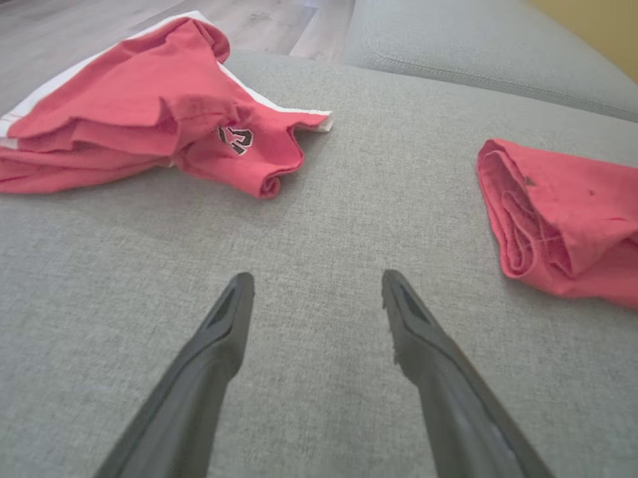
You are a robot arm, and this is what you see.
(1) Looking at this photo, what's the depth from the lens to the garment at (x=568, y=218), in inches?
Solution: That's 5.9 in.
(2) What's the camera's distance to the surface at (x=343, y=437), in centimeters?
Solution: Maybe 12.0 cm.
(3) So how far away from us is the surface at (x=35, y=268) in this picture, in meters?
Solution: About 0.153 m.
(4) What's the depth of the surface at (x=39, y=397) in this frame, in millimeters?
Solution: 119 mm.
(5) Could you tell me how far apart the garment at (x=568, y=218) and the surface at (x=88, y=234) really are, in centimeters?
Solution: The distance is about 23.9 cm.
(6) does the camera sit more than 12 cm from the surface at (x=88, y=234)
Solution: yep
